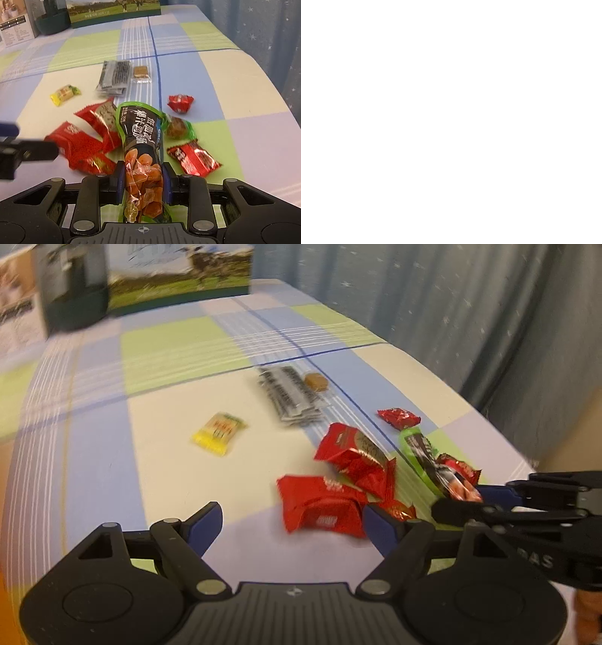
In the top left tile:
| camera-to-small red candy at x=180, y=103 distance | 0.232 m |
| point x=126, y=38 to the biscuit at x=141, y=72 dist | 0.170 m |
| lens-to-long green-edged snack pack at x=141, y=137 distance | 0.151 m |
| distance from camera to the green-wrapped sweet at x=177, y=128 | 0.210 m |
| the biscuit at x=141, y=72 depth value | 0.301 m |
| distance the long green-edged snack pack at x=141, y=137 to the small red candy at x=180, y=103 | 0.096 m |
